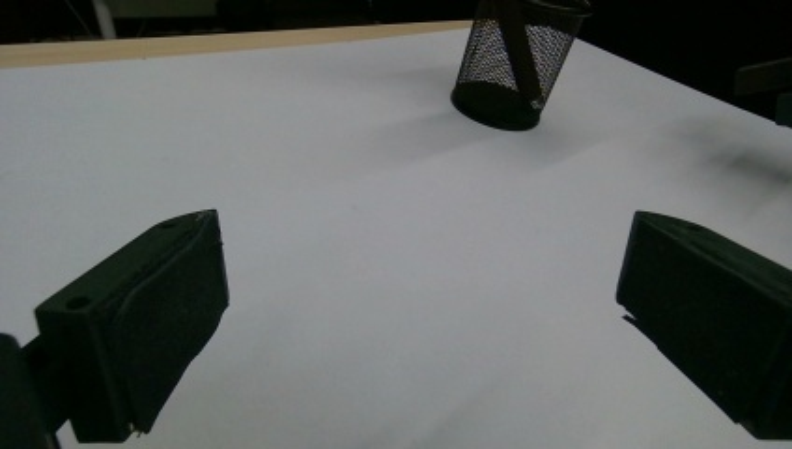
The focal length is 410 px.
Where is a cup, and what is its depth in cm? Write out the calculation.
Pixel: (518, 64)
Edges: (468, 42), (561, 70)
Size in pixels = sqrt((561 - 468)^2 + (70 - 42)^2) = 97 px
Physical size ≈ 7.7 cm
Distance = focal length * physical size / size in pixels = 410 * 7.7 / 97 = 32.5 cm
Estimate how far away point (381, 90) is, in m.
0.360
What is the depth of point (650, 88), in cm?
51.2
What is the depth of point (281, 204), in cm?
22.4
